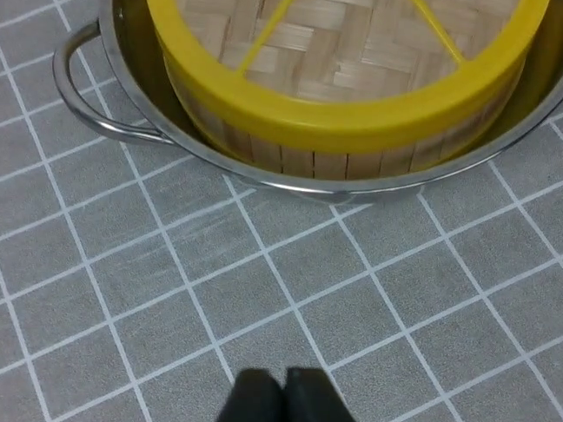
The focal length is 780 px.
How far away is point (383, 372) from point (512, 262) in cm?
9.5

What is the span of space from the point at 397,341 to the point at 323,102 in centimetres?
13.2

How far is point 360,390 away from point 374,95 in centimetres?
15.2

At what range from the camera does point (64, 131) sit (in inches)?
19.16

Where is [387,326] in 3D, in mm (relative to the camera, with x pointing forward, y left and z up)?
(418, -56, -62)

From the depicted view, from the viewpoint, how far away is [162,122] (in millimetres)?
406

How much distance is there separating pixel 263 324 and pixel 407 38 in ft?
0.550

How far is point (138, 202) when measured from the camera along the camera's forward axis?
0.461 m

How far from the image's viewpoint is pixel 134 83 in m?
0.415

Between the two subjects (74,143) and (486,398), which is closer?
(486,398)

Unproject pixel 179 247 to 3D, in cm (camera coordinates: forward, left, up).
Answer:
(44.6, 5.8, -2.1)

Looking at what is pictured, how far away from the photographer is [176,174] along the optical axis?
0.469 metres

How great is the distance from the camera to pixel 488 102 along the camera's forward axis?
16.48 inches

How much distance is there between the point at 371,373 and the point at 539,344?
8.8 centimetres

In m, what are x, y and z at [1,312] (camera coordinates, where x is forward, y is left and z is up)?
(0.433, 0.156, -0.056)

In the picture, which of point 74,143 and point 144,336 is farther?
point 74,143

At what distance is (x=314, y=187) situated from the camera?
0.393m

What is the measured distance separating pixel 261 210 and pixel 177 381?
10.9 centimetres

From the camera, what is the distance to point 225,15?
41.8cm

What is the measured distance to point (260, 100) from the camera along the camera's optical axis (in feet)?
1.323
